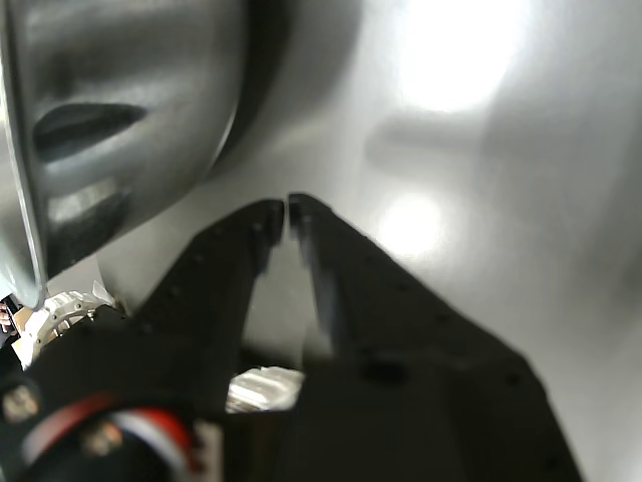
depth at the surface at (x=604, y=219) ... 10.6 cm
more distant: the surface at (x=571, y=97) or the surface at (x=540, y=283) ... the surface at (x=540, y=283)
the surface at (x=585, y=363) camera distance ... 12.9 cm
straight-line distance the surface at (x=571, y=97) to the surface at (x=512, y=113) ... 2.0 cm
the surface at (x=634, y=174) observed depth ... 9.4 cm
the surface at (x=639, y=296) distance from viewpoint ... 10.6 cm
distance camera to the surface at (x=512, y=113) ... 11.2 cm
